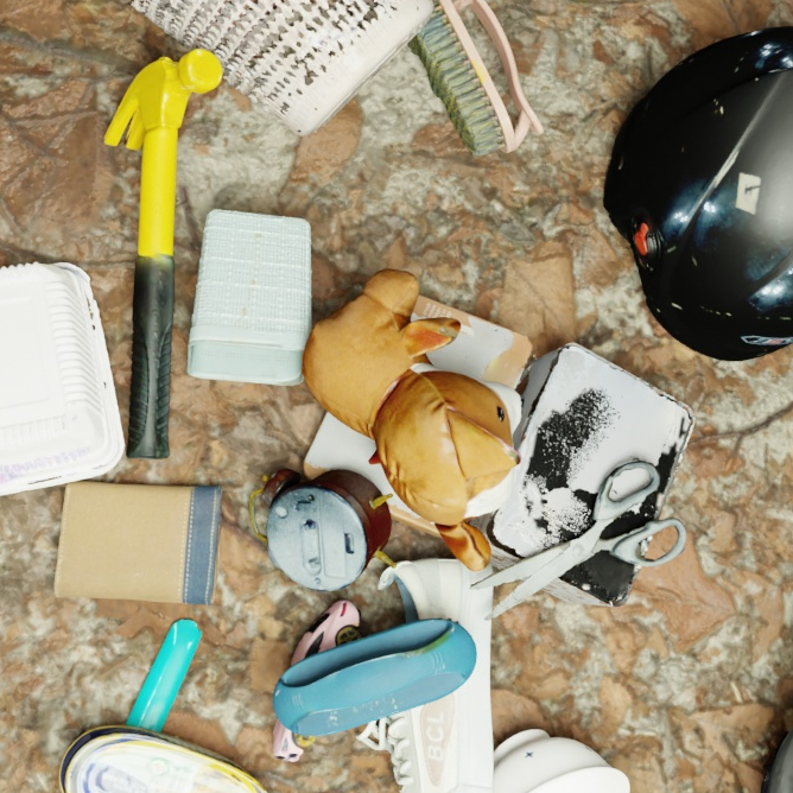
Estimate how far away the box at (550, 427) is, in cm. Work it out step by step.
Endpoints: (324, 417), (637, 574)
Actual size ≈ 27.5 cm
Apparent size = √((637 - 324)² + (574 - 417)²) = 350 px
Focal length ≈ 1090 px
Distance from the camera = focal length · actual size / apparent size = 1090 · 27.5 / 350 = 85.6 cm
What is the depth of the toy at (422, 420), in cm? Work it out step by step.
Endpoints: (311, 330), (491, 552)
Actual size ≈ 19.7 cm
Apparent size = √((491 - 311)² + (552 - 330)²) = 286 px
Distance from the camera = focal length · actual size / apparent size = 1090 · 19.7 / 286 = 75.1 cm
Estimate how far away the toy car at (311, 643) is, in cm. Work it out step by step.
Endpoints: (347, 600), (276, 757)
Actual size ≈ 12.7 cm
Apparent size = √((347 - 276)² + (757 - 600)²) = 172 px
Distance from the camera = focal length · actual size / apparent size = 1090 · 12.7 / 172 = 80.5 cm
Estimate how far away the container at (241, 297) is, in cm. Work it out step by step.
Endpoints: (249, 213), (249, 383)
Actual size ≈ 13.0 cm
Apparent size = 383 - 213 = 170 px
Distance from the camera = focal length · actual size / apparent size = 1090 · 13.0 / 170 = 83.4 cm
